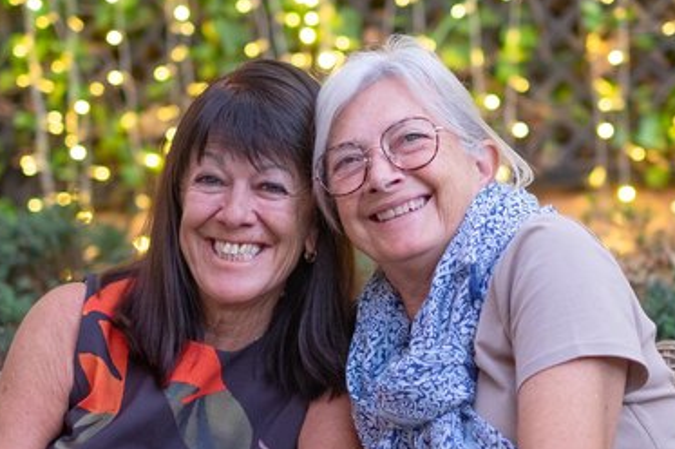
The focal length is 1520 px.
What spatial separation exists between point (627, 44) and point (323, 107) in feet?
8.58

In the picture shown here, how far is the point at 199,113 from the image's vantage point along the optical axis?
248 cm

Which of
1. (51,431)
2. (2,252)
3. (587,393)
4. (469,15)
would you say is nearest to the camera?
(587,393)

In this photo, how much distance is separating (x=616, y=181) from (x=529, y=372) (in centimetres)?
290

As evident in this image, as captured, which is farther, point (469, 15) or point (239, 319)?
point (469, 15)

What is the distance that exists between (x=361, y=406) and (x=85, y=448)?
1.53ft

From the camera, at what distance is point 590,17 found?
4749 millimetres

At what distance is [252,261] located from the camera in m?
2.46

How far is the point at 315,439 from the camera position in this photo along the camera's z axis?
8.19ft

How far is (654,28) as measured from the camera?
4.81 metres

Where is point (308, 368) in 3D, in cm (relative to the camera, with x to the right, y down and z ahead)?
(-5, 24, 250)

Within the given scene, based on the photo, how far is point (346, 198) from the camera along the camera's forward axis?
2.33 m

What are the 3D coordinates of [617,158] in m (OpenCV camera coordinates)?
(0.90, -0.21, 4.85)

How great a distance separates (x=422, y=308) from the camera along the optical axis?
2.30m

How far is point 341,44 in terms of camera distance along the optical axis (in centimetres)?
492

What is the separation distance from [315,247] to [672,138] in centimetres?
250

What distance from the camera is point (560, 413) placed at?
202 cm

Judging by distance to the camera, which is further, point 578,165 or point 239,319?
point 578,165

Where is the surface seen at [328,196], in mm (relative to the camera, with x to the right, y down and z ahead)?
(-14, -45, 2407)

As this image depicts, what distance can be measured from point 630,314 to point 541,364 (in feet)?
0.58

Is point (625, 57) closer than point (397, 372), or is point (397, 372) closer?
point (397, 372)

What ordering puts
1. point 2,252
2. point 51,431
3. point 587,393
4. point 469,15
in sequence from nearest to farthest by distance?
point 587,393
point 51,431
point 2,252
point 469,15

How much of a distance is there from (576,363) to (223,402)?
28.1 inches
